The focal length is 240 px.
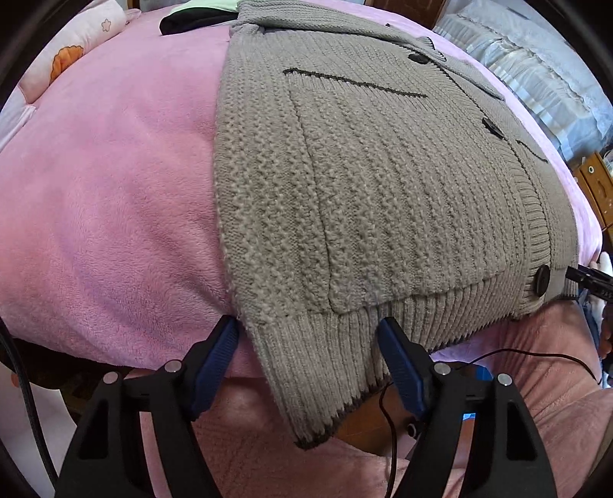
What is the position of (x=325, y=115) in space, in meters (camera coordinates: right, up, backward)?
(0.012, 0.082, -0.116)

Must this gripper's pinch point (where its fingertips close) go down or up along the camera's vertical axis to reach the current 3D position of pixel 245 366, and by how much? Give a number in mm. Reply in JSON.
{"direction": "down", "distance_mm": 19}

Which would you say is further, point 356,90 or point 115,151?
point 356,90

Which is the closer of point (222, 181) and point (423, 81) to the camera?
point (222, 181)

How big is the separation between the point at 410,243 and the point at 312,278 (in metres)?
0.052

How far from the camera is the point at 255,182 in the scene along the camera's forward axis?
0.331ft

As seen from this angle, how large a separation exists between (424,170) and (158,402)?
157 mm

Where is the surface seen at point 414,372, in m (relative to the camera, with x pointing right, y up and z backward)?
(0.040, -0.042, -0.073)

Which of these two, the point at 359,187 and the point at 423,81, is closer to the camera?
the point at 359,187

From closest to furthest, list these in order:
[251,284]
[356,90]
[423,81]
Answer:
[251,284]
[356,90]
[423,81]

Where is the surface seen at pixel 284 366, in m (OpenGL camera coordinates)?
(-0.009, -0.047, -0.097)

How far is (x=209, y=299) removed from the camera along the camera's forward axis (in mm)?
103

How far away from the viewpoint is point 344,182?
10.4cm

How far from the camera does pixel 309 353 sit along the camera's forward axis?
0.332 ft

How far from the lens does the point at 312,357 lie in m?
0.101

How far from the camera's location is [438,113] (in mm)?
149

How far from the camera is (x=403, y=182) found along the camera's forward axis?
108mm

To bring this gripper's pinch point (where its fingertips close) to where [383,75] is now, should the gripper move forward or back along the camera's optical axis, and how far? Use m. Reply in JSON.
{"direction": "forward", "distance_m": 0.031}

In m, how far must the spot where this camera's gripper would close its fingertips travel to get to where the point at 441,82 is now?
0.301

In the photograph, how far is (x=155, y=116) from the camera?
112 millimetres

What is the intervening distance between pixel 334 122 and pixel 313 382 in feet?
0.442

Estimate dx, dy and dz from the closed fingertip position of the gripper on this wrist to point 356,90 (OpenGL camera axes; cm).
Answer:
(3.7, 15.8, -0.6)

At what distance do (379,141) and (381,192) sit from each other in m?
0.033

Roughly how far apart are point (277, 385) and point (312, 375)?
1.7 cm

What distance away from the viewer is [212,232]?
0.101 metres

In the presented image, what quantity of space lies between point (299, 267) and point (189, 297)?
0.055 m

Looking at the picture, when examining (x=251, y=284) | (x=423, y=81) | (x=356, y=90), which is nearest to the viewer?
(x=251, y=284)
